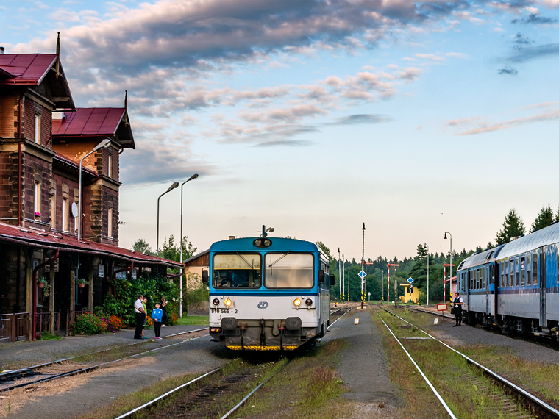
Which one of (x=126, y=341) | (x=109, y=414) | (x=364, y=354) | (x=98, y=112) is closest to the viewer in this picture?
(x=109, y=414)

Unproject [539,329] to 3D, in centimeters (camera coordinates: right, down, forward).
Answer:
(766, 355, 2371)

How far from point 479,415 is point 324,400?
8.67ft

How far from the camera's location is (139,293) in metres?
38.8

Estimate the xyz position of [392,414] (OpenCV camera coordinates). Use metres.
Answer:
(1.66, 3.01, 11.93)

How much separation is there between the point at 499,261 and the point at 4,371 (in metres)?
19.0

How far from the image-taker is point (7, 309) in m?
31.9

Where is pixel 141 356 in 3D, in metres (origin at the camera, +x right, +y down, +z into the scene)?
(-3.90, 4.17, 23.53)

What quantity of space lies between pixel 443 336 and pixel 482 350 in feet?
27.6

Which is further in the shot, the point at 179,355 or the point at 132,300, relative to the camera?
the point at 132,300

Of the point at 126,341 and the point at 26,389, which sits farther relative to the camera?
the point at 126,341

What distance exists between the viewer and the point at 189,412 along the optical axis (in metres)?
13.7

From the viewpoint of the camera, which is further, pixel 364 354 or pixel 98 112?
pixel 98 112

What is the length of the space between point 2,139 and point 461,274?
80.5 feet

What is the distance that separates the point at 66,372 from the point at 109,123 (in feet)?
94.2

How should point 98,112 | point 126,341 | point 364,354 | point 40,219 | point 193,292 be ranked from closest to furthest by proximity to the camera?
point 364,354 < point 126,341 < point 40,219 < point 98,112 < point 193,292

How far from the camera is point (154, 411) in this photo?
13.7m

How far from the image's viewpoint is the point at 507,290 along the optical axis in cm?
2877

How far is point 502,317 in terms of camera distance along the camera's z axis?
31.2 m

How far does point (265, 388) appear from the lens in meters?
16.6

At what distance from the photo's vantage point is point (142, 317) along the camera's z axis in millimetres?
30265

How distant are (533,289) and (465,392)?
9.54 metres

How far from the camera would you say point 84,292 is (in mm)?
42297
